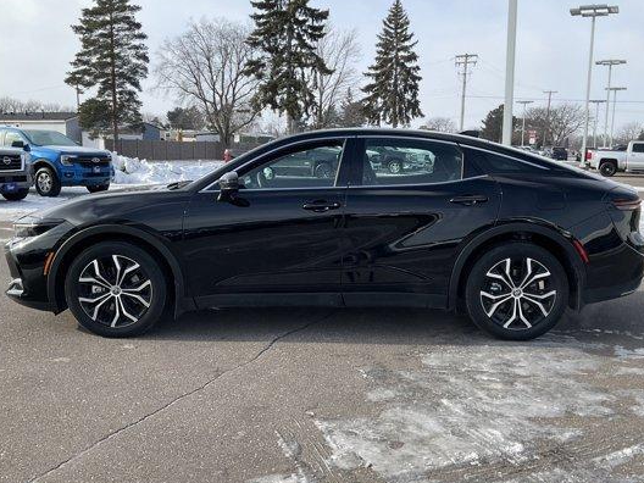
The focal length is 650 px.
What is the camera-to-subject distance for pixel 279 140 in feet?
16.7

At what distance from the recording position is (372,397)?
393 centimetres

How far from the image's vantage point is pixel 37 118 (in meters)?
72.7

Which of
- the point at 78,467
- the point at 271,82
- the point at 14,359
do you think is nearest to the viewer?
the point at 78,467

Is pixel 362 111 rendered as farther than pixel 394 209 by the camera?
Yes

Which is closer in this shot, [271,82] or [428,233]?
[428,233]

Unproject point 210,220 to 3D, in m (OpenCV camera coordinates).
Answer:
(-0.84, -0.16, 4.89)

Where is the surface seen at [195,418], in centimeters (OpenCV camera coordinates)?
(-70, 99, 363)

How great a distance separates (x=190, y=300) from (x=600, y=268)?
3.16 meters

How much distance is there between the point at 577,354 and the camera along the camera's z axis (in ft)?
15.6

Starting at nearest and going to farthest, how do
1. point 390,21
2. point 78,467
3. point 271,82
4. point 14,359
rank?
point 78,467, point 14,359, point 271,82, point 390,21

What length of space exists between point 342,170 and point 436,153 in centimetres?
75

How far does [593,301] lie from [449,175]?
1.51 meters

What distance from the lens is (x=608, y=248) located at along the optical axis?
492cm

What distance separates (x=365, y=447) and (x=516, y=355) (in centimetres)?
186

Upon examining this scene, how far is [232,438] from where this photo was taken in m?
3.39

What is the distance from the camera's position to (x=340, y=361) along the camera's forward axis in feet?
15.0

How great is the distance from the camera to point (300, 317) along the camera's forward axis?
18.7ft

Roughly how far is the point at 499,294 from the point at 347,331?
1.26m

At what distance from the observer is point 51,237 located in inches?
196

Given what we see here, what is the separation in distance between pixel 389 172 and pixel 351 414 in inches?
80.5

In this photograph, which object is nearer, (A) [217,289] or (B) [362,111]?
(A) [217,289]

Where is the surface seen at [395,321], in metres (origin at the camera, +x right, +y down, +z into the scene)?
(0.64, 0.70, 5.62)
